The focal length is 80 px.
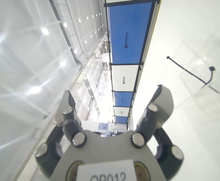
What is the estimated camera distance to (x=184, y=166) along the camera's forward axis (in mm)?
176

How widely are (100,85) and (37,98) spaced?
312.0 cm

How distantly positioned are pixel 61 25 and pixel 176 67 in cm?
459.7

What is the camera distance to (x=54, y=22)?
9.683ft

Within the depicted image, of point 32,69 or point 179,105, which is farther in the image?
point 32,69

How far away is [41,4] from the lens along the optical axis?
251.1cm

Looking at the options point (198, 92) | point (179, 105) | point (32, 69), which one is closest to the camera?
point (198, 92)

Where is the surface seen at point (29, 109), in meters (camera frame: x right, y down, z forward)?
(-2.703, 0.783, 2.414)

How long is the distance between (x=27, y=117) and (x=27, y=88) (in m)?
0.92

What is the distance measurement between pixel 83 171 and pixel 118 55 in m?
2.06

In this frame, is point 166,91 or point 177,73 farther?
point 177,73

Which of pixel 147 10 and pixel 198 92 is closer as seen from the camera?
pixel 198 92

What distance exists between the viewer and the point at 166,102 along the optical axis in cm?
8.1

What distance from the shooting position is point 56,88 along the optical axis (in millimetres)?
3187

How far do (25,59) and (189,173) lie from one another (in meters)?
3.58

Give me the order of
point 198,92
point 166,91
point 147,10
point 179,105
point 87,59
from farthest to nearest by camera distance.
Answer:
point 87,59
point 147,10
point 179,105
point 198,92
point 166,91

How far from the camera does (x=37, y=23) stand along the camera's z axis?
8.146 feet

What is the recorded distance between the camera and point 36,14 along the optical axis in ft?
7.94

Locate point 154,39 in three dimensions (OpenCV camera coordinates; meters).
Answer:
(0.185, -0.214, 0.362)

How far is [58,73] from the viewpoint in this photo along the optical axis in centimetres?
321.3

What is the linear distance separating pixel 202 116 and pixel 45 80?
377.3 cm

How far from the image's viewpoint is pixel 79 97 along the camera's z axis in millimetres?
4190

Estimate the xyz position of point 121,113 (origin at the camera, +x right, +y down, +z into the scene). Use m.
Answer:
(0.355, 1.688, 4.442)
